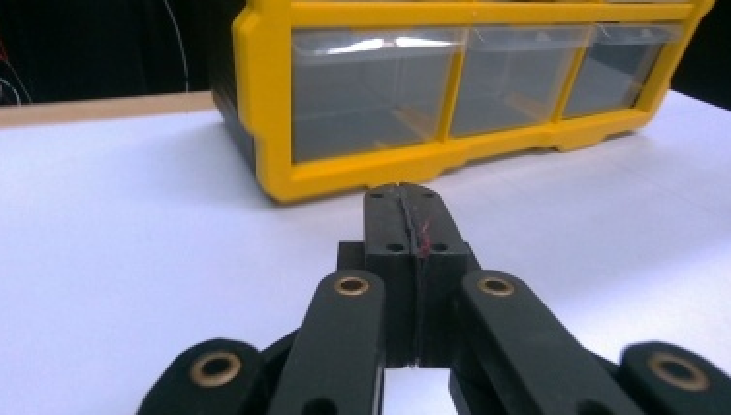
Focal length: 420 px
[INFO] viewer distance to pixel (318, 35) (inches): 9
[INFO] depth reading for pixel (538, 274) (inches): 9
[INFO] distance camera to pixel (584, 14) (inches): 12
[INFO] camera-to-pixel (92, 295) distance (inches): 8
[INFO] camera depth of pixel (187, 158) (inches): 12
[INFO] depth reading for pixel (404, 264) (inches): 3
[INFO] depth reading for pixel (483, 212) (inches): 11
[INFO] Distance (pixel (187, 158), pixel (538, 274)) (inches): 10
